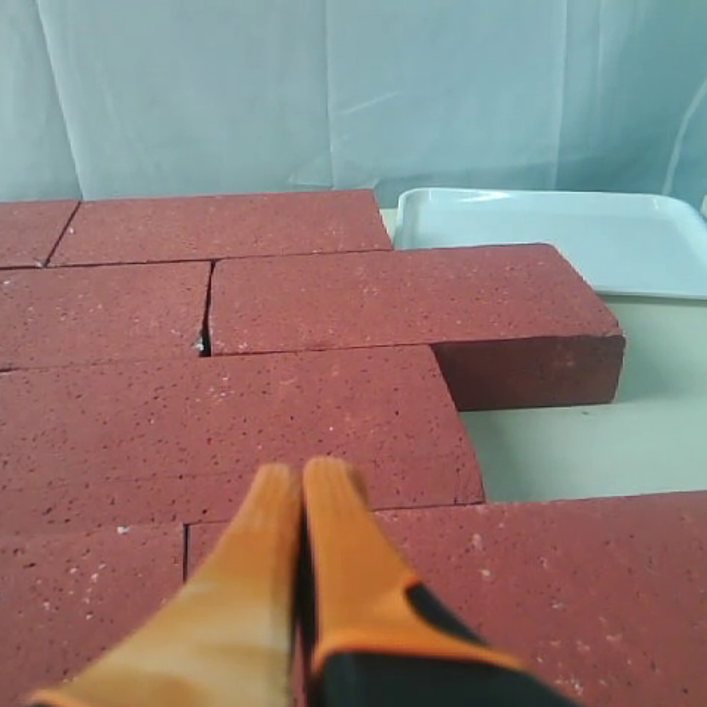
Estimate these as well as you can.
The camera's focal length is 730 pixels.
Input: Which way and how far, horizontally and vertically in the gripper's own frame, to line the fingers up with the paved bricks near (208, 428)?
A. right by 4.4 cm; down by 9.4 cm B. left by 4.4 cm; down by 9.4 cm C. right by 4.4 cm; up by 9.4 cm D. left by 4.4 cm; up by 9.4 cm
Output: B.
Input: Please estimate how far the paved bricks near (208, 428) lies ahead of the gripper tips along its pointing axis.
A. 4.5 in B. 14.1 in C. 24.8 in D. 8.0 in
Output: D.
